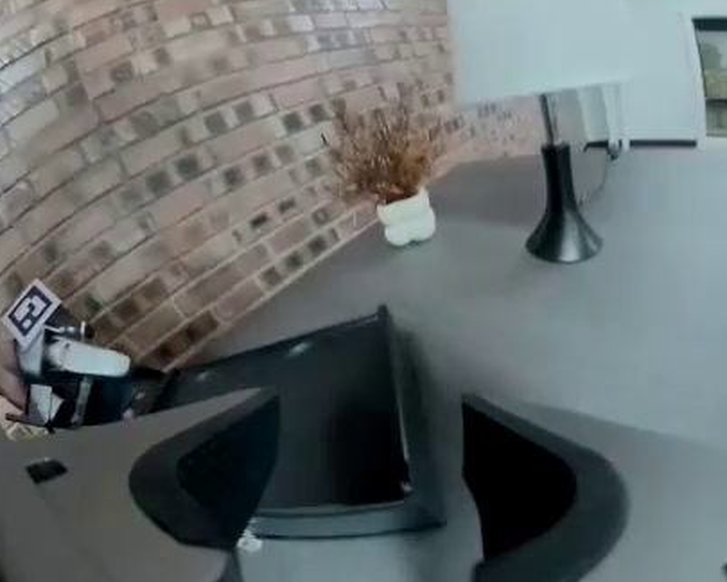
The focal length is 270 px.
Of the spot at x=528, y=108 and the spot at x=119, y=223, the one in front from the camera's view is the spot at x=119, y=223.
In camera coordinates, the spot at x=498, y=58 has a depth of 16 centimetres.
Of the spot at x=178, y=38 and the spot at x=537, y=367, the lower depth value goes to the spot at x=537, y=367.
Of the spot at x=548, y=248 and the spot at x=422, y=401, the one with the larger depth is the spot at x=548, y=248.
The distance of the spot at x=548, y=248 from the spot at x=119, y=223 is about 72 centimetres.
